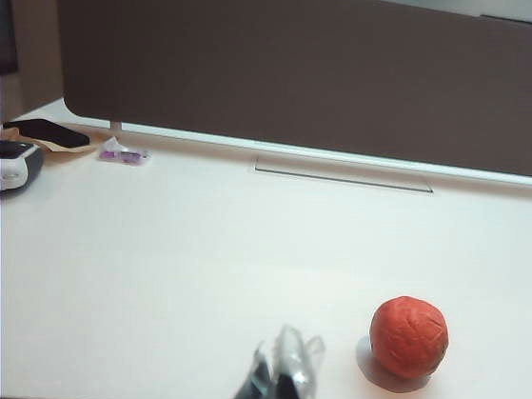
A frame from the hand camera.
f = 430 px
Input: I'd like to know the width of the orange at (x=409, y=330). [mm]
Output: 70
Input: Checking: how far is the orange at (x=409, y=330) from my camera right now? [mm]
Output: 388
